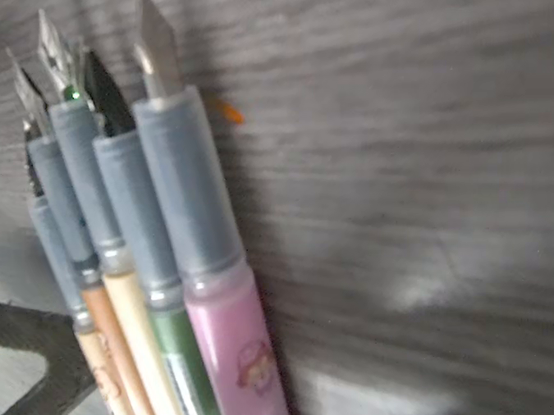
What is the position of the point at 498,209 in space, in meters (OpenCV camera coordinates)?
(0.024, 0.000, 0.061)

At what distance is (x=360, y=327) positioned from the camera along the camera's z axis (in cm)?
8.3

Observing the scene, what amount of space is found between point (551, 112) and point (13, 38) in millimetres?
108

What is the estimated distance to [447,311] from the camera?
0.234ft

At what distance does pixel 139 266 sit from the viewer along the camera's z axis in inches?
3.67

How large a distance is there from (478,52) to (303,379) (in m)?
0.061

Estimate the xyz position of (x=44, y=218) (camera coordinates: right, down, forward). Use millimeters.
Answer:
(-49, 2, 115)

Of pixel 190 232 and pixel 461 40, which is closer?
pixel 461 40

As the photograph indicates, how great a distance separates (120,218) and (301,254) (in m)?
0.031

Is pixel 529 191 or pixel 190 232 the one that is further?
pixel 190 232

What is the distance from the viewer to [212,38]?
3.06 inches

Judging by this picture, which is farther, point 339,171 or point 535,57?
point 339,171

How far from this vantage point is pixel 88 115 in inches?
3.68

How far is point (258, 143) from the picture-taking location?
81mm

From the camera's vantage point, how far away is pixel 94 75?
9.2 centimetres

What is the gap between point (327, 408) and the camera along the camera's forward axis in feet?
0.313

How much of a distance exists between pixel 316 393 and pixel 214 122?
0.046 metres

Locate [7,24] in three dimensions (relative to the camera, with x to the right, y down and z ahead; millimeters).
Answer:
(-58, -37, 115)

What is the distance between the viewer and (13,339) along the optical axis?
0.477ft

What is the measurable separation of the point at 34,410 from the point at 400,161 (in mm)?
117

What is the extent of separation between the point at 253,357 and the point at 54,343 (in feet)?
0.241
